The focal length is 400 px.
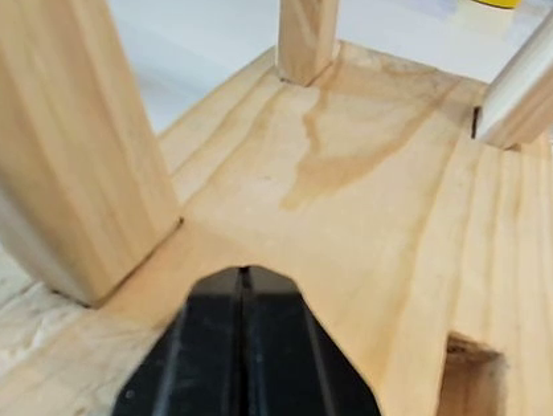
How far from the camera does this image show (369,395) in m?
0.06

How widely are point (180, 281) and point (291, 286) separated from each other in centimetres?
3.2

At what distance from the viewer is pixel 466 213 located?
144mm

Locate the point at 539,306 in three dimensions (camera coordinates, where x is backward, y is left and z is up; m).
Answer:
(-0.117, -0.072, -0.028)

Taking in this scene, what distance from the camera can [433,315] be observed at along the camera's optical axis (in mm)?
107

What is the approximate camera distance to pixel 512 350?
104 millimetres

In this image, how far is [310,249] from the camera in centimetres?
11.8

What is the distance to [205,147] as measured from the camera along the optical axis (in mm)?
152

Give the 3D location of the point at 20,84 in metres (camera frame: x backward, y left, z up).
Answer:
(-0.069, 0.045, 0.022)

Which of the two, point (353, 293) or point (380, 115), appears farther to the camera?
point (380, 115)

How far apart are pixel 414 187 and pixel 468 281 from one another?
0.04 m

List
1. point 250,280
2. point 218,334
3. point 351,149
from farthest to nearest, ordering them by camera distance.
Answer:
point 351,149 → point 250,280 → point 218,334

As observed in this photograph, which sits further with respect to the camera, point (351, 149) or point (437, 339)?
point (351, 149)

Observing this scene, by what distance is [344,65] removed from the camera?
8.86 inches

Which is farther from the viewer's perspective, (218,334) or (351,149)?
(351,149)

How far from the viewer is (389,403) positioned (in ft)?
0.28

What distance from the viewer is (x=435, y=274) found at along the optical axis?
119 millimetres

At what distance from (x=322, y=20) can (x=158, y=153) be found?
12.3cm

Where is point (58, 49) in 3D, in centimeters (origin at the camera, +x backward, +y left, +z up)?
(-7.5, 4.0, 2.9)

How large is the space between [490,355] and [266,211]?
0.236 feet

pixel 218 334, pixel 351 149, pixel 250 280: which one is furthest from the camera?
pixel 351 149

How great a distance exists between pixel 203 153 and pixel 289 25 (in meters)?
0.08
